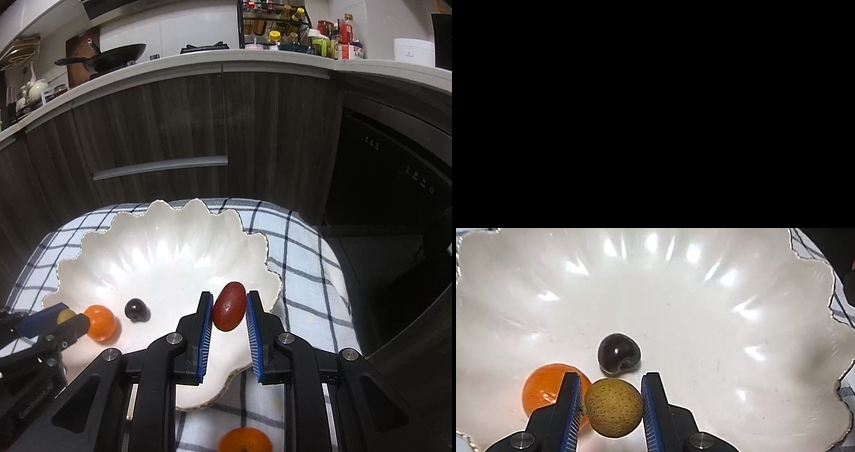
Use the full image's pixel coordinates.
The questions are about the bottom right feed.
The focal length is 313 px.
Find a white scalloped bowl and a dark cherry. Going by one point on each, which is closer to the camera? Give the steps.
White scalloped bowl: pixel (666, 271), depth ≈ 27.4 cm
Dark cherry: pixel (619, 356), depth ≈ 20.0 cm
Depths: 20.0 < 27.4
Answer: dark cherry
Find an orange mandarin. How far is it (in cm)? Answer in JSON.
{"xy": [545, 390], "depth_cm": 16.7}
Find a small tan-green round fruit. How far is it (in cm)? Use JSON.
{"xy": [613, 408], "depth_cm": 10.3}
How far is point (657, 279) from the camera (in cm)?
27.1
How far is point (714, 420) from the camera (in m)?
0.19
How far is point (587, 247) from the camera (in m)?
0.27
